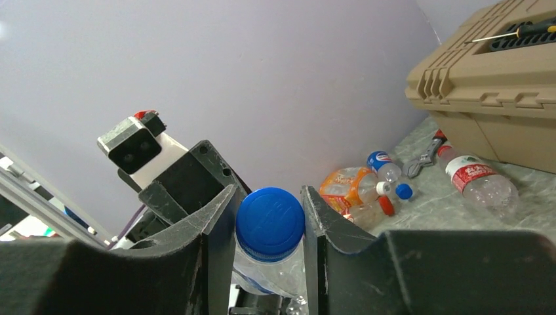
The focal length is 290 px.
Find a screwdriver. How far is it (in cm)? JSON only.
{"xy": [528, 31], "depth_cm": 37.4}
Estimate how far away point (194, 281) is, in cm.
7.2
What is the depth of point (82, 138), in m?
0.667
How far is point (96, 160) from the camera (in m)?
0.682
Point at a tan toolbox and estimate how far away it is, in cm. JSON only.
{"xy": [483, 90], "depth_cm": 39.9}
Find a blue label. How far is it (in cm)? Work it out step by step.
Location: (379, 159)
Edges: (368, 166), (387, 154)
Size in pixels = sqrt((387 - 368)**2 + (166 - 154)**2) = 22 px
Physical size ~ 5.4 cm
Distance = focal length * physical size / size in pixels = 290 * 5.4 / 22 = 71.2 cm
